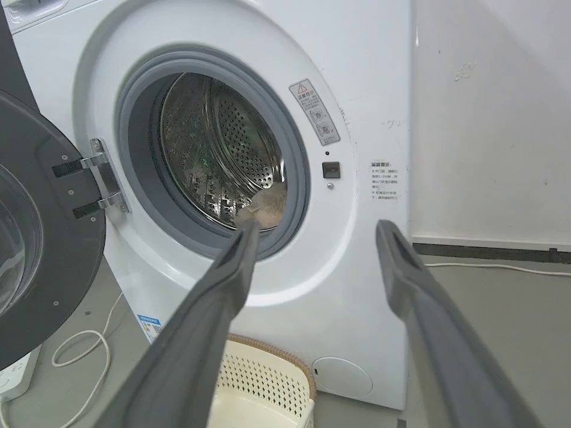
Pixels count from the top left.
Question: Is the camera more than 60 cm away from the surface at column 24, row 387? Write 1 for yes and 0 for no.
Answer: 1

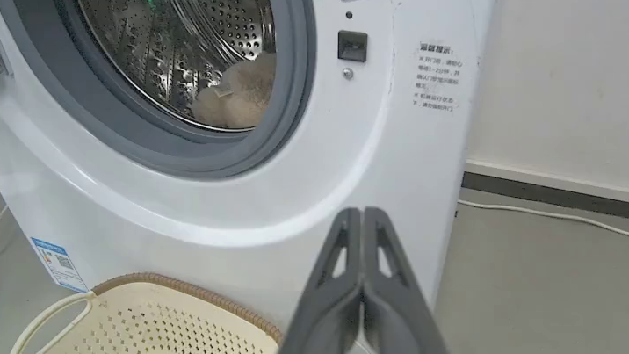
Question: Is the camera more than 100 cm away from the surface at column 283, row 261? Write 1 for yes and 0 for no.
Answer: 0

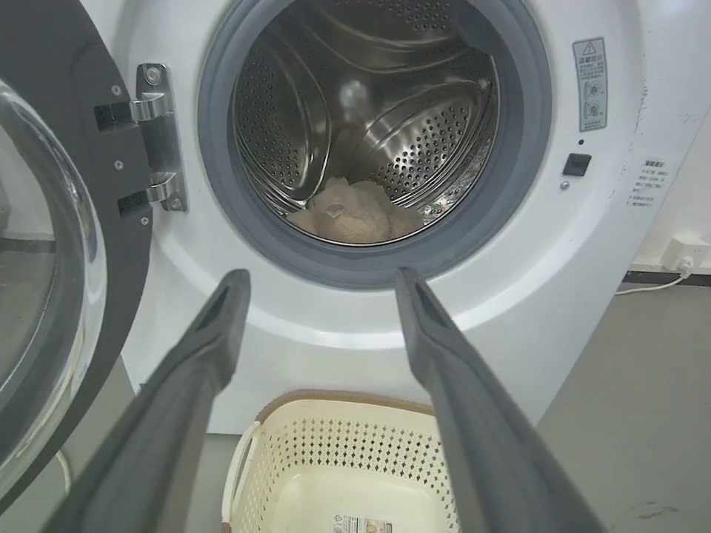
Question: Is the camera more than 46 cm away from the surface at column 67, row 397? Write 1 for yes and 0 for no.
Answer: 0

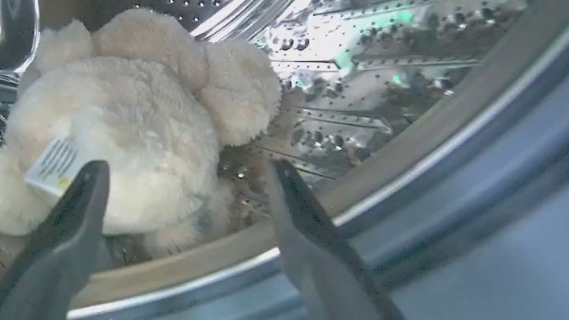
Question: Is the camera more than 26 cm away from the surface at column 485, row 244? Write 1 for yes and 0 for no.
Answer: 0

